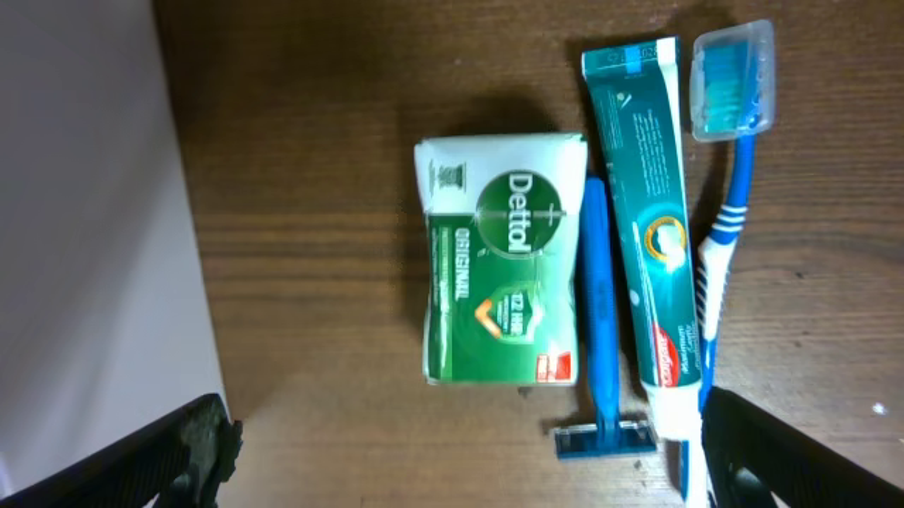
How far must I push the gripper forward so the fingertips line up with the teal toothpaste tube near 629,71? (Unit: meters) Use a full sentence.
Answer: Ignoring sideways offset, the teal toothpaste tube near 629,71 is ahead of the fingertips along the approach axis by 0.100 m.
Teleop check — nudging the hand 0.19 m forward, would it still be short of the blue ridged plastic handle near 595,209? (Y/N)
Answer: N
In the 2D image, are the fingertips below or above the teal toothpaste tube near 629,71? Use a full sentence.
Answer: In the 2D image, the fingertips are below the teal toothpaste tube near 629,71.
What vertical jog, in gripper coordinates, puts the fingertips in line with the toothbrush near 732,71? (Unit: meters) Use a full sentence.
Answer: The TCP, moving up or down in the tool frame to center on the toothbrush near 732,71, needs to go 0.063 m up.
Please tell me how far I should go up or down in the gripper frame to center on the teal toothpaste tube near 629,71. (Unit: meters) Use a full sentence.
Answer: The gripper's vertical error to the teal toothpaste tube near 629,71, expressed in its own frame, is 0.063 m up.
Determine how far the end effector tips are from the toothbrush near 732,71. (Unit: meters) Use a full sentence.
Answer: The gap from the gripper tips to the toothbrush near 732,71 is around 0.145 m.
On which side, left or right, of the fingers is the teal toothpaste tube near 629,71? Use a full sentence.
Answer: Relative to my fingers, the teal toothpaste tube near 629,71 is on my right.
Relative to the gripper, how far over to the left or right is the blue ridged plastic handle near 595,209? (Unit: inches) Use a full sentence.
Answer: The lateral shift required before the jaws line up with the blue ridged plastic handle near 595,209 is 2.1 in right.
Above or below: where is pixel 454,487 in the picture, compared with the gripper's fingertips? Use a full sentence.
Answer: In the picture, pixel 454,487 is below the gripper's fingertips.
